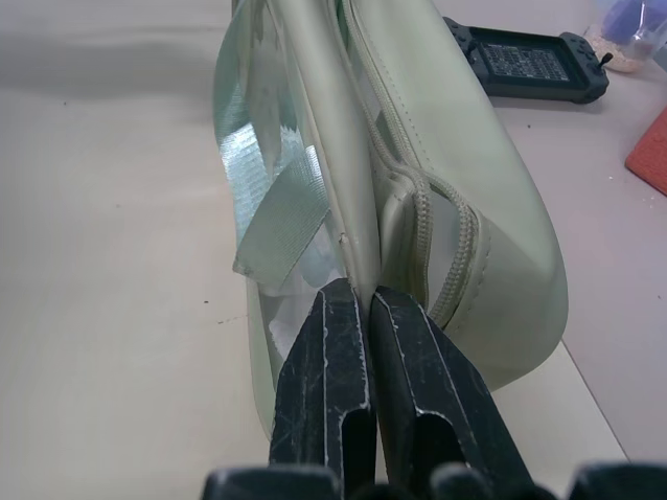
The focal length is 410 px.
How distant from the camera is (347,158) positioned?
0.102 metres

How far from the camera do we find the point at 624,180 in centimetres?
41.7

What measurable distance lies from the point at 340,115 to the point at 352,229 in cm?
3.5

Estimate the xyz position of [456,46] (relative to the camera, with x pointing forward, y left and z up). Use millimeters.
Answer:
(151, -45, 74)

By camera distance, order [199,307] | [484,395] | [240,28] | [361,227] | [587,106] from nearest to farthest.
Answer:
[484,395] → [361,227] → [240,28] → [199,307] → [587,106]

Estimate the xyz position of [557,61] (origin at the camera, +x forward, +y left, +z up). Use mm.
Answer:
(464, -253, 213)

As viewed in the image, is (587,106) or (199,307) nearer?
(199,307)

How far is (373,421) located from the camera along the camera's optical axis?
0.060m

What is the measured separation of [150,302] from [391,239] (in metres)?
0.193

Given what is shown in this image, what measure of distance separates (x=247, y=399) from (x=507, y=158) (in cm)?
17.6

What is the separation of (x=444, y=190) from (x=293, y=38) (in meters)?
0.069

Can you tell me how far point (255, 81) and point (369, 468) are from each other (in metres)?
0.172

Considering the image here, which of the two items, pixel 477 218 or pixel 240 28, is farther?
pixel 240 28

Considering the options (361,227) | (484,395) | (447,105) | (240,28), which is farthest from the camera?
(240,28)

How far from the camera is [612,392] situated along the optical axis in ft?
0.904

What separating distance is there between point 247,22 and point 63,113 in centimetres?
21.0

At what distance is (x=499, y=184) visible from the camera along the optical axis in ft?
0.386

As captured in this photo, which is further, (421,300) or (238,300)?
(238,300)

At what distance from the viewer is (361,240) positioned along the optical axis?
9.2 cm

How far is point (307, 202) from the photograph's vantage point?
0.372 ft

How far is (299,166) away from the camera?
114mm

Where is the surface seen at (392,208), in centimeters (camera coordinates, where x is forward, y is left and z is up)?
(9.6, -1.4, 1.0)

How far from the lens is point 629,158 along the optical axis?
420mm
